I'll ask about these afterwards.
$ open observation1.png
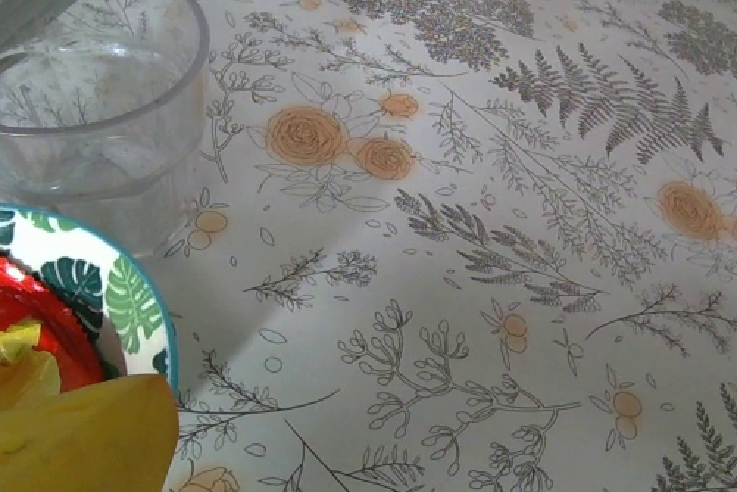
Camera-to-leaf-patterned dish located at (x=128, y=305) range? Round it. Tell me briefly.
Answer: About 17 centimetres from the camera.
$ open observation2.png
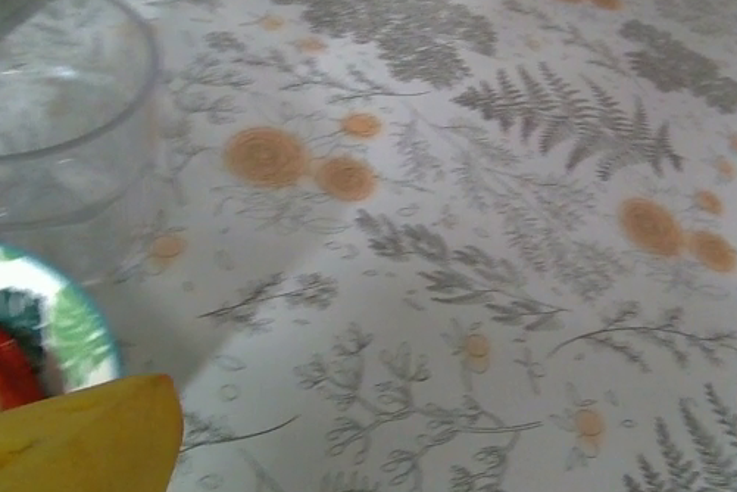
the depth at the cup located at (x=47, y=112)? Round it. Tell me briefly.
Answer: Approximately 24 centimetres.
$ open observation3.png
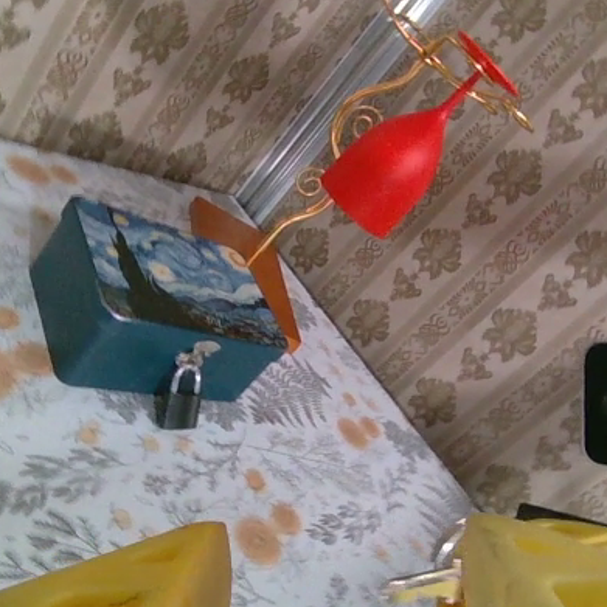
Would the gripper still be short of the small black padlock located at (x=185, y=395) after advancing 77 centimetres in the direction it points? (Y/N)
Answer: N
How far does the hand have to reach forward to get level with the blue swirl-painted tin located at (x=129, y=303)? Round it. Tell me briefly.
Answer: The blue swirl-painted tin located at (x=129, y=303): 30 centimetres.
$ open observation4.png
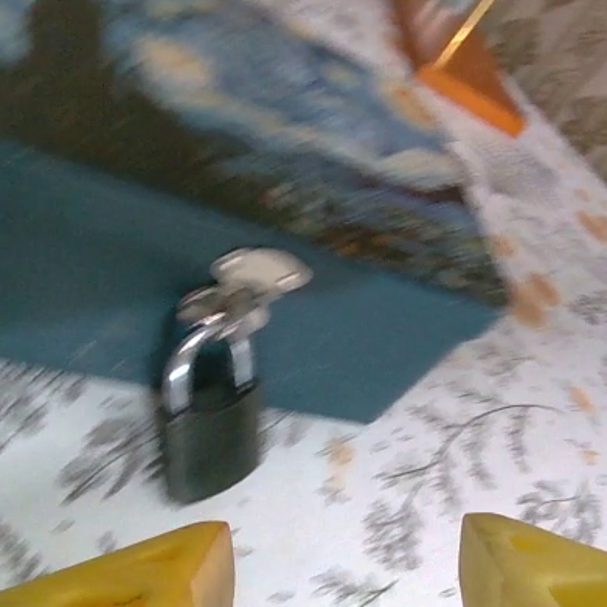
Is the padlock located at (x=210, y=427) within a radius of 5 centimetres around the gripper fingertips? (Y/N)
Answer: N
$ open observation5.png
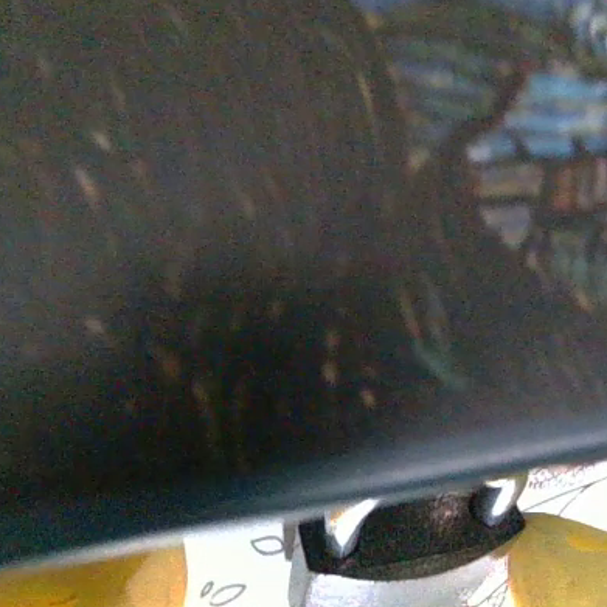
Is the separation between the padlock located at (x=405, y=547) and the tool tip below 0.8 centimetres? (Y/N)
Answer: N
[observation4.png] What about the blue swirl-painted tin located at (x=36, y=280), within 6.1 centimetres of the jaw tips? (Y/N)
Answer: N
